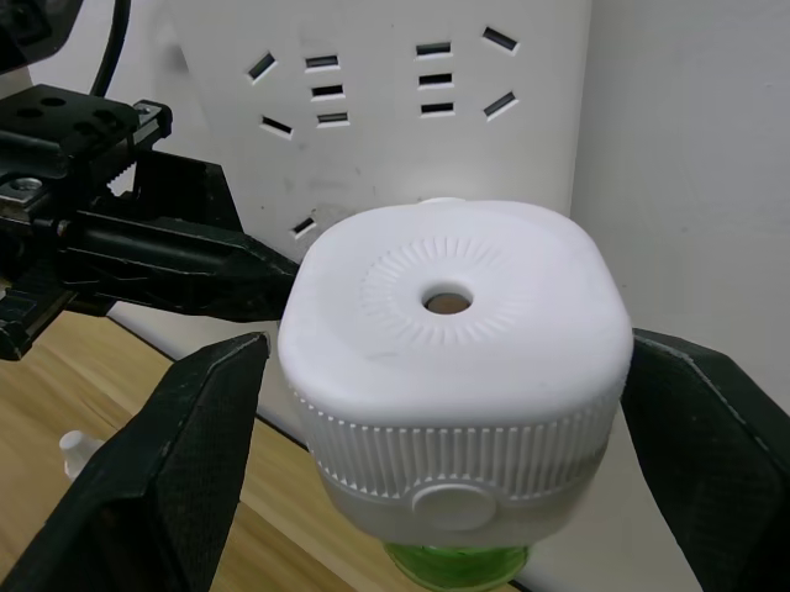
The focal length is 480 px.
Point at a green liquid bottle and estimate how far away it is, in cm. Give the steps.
Location: (449, 570)
Edge pixels: (398, 567), (519, 569)
Span in pixels = √((519 − 398)² + (569 − 567)²) = 121 px
Physical span ≈ 2.7 cm
Distance from the camera = focal length × physical span / span in pixels = 480 × 2.7 / 121 = 10.7 cm
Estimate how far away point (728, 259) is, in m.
0.138
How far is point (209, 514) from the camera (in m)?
0.069
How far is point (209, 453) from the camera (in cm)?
7.0
